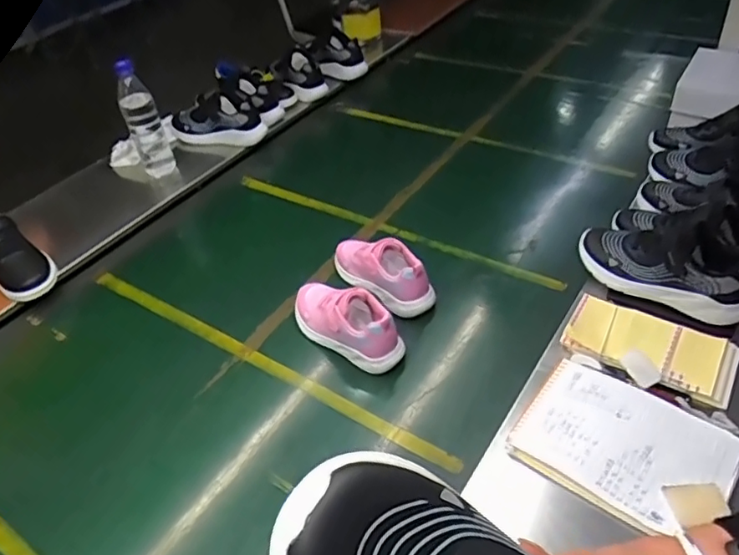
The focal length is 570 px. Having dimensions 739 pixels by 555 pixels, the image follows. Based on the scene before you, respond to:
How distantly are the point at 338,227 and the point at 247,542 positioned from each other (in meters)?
0.570

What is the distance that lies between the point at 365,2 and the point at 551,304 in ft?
3.469

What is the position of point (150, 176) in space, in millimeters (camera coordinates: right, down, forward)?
(-460, -211, 1193)

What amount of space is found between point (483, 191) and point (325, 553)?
854mm

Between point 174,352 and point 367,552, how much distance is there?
2.762 ft

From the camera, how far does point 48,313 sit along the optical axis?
963 mm

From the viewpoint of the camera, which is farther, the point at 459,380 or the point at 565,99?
the point at 565,99

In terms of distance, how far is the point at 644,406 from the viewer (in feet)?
2.129

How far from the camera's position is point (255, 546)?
0.621m

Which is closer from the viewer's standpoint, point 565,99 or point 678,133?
point 678,133

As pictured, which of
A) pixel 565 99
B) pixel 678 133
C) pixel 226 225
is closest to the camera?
pixel 678 133

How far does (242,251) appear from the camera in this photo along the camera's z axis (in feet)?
3.676

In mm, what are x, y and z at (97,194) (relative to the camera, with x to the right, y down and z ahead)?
(-569, -174, 1191)

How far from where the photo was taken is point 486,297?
2.853 feet

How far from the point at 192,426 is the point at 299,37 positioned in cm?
180.2

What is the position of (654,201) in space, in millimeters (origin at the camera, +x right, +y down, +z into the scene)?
(448, -120, 893)

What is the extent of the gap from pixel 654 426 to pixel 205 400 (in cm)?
56.0

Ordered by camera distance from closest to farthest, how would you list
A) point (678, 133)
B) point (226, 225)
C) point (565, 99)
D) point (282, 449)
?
point (282, 449) → point (678, 133) → point (226, 225) → point (565, 99)

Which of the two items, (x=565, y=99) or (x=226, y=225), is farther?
(x=565, y=99)

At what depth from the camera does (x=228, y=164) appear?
4.059 ft

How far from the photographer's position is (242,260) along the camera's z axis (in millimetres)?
1109

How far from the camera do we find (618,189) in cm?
103.3

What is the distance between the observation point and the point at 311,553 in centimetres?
21.9
